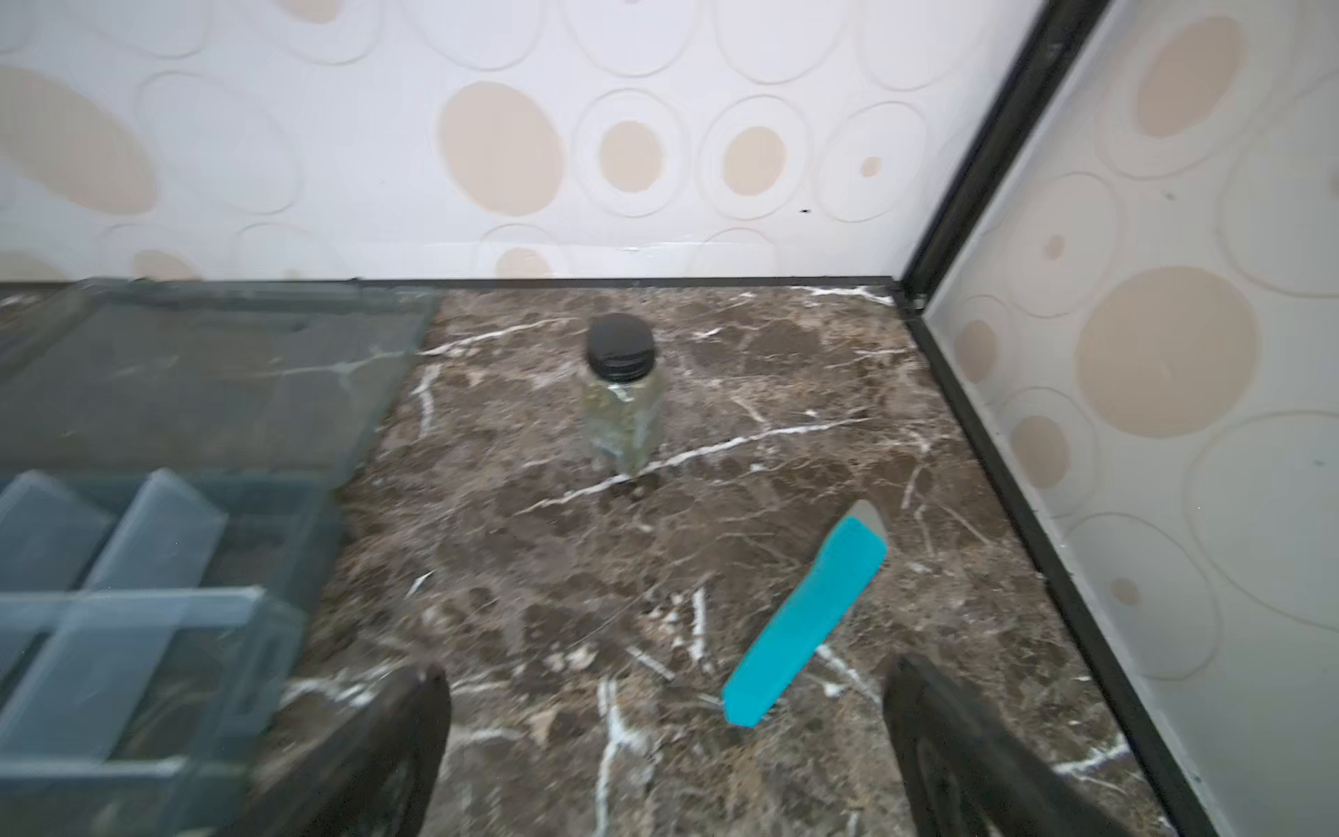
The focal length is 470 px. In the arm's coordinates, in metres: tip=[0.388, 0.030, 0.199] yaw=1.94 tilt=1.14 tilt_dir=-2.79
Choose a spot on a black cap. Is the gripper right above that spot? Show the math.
Black cap: pixel (621, 347)
Spot straight below the gripper: (649, 765)
Gap right in the picture ≈ -0.020 m
Gap up in the picture ≈ 0.175 m
Picture right, in the arm's axes = (cos(yaw), sin(yaw)) = (cos(1.94), sin(1.94)) = (-0.361, 0.933)
Picture up, in the arm's axes = (-sin(yaw), cos(yaw)) = (-0.933, -0.361)
Move = gap right × picture right + gap up × picture up = -0.020 × (-0.361, 0.933) + 0.175 × (-0.933, -0.361) = (-0.156, -0.082) m
Goal = tip + move = (0.388, 0.030) + (-0.156, -0.082) = (0.232, -0.052) m
Distance to move = √((-0.156)² + (-0.082)²) = 0.176 m
Lined up (within 0.02 m)? 0.176 ≥ 0.02, so no
